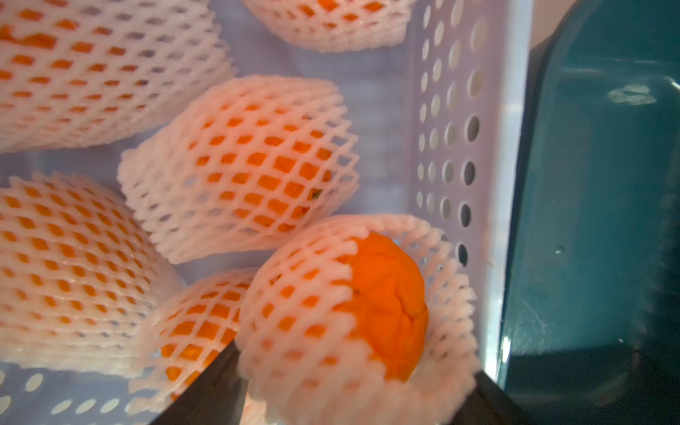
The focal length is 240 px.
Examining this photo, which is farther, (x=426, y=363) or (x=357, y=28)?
(x=357, y=28)

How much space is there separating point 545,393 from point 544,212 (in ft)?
0.418

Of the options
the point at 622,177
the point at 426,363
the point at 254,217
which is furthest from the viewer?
the point at 622,177

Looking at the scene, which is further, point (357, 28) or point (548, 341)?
point (548, 341)

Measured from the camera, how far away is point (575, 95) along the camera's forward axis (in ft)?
0.480

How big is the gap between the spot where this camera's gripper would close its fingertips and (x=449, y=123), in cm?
9.5

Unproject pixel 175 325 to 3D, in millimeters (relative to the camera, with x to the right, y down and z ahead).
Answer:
(-76, 50, 109)

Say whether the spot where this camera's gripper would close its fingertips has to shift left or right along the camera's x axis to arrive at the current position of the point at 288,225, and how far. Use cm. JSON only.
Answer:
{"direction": "left", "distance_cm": 2.2}

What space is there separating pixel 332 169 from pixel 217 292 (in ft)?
0.260

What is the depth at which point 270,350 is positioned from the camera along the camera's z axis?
0.208 ft

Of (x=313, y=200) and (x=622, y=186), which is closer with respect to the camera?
(x=313, y=200)

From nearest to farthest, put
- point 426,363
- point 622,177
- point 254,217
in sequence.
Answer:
point 426,363 < point 254,217 < point 622,177

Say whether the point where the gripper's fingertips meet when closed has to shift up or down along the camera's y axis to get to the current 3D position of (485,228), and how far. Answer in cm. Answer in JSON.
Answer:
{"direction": "up", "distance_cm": 4.4}

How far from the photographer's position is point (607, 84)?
0.474 feet

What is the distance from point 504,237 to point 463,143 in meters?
0.035

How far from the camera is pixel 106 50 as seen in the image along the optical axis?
9.3 centimetres

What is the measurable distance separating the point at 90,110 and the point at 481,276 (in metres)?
0.168

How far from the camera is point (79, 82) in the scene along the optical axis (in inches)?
3.71

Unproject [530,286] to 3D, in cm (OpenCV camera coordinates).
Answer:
(13.1, 5.0, 16.4)

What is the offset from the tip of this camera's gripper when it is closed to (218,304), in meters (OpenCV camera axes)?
(-0.057, -0.009, 0.015)

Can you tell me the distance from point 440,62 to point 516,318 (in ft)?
0.548

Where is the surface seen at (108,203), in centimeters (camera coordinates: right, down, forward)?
(-12.5, -0.3, 12.7)

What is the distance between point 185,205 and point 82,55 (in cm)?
6.7

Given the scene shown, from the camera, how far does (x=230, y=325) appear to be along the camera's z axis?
0.104 m

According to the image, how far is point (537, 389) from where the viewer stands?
0.574 ft

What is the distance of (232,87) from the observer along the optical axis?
91mm

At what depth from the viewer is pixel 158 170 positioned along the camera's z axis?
0.090 metres
